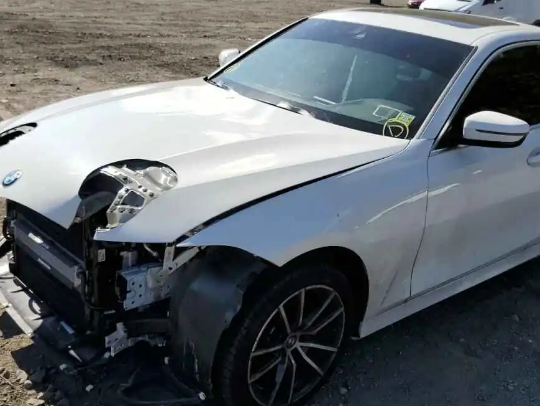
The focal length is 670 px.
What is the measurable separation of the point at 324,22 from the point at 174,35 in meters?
12.5

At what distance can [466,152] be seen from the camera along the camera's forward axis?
11.3 feet

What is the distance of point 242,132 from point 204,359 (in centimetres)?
119

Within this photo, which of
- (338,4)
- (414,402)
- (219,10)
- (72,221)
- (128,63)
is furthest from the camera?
(338,4)

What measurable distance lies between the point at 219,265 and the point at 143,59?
10381mm

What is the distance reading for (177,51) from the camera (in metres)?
13.7

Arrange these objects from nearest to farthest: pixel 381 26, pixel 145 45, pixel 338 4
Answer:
1. pixel 381 26
2. pixel 145 45
3. pixel 338 4

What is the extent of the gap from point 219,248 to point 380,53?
1708 mm

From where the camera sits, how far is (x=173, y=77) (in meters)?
11.1

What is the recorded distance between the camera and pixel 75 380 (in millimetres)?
3292

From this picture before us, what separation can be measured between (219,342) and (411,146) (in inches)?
53.8

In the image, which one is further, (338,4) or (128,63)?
(338,4)

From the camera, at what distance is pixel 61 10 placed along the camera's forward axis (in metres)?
20.2

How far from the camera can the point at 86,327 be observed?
9.65 feet

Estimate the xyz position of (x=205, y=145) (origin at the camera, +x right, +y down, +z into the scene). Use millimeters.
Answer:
(-300, -270, 3173)

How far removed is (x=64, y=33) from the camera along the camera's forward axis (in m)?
15.0

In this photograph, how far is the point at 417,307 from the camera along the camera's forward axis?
3530 mm

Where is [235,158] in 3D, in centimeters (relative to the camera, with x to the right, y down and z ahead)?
(-16, -20, 304)

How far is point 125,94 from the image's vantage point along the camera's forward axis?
13.5ft

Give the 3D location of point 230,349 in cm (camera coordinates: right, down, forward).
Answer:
(-16, 61, 275)

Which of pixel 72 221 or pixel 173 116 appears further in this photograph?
pixel 173 116

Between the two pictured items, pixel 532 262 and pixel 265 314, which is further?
pixel 532 262

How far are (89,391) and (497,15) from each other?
1721 cm
